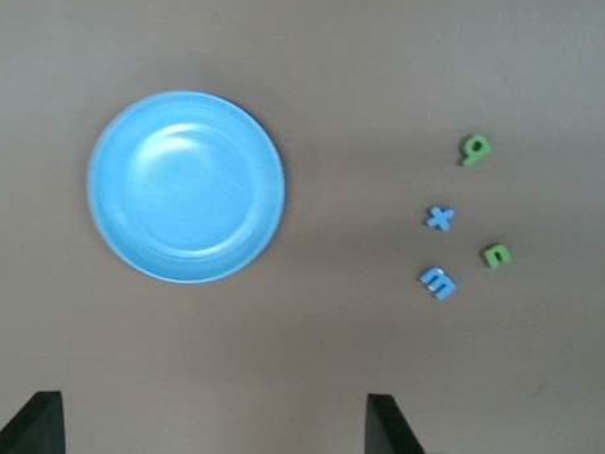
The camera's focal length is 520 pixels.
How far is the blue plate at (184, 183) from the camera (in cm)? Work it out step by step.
Physical size ≈ 20.1 cm
Edges: (88, 187), (283, 187)
Size in the image = 283 - 88 = 195 px
Depth = focal length * physical size / size in the image = 520 * 20.1 / 195 = 53.6 cm
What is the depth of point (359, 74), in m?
0.532
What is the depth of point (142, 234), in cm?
55.7
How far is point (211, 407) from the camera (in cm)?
61.4
